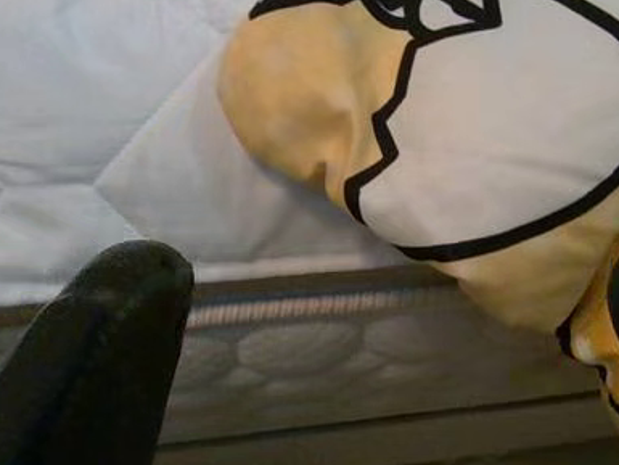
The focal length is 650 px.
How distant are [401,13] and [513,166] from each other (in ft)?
0.27

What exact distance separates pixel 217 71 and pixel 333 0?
0.193 feet

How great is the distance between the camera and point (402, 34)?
9.89 inches

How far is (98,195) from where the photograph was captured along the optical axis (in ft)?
0.92

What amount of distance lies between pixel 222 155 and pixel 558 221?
0.14 metres

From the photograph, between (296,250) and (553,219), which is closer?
(553,219)

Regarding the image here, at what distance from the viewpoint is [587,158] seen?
213 mm

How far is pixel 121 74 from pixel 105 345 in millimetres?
231

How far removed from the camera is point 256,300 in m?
0.32

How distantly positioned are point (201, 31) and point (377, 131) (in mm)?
97

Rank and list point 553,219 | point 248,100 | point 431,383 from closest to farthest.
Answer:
point 553,219
point 248,100
point 431,383

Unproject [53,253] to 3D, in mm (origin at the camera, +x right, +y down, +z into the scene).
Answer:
(-108, 9, 282)

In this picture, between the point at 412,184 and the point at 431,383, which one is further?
the point at 431,383

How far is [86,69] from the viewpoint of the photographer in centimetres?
28.1

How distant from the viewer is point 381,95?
0.24 metres

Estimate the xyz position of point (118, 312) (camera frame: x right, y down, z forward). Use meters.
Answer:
(-0.022, 0.009, 0.077)

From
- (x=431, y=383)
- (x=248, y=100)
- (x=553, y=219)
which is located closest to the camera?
(x=553, y=219)

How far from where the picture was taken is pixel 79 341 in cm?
7.1

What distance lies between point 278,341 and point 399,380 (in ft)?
0.35

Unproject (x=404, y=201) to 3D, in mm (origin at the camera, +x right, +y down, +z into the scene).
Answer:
(34, -11, 229)

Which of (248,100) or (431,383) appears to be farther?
(431,383)

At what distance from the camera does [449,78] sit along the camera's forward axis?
0.24 m

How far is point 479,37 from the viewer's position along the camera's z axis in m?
0.24
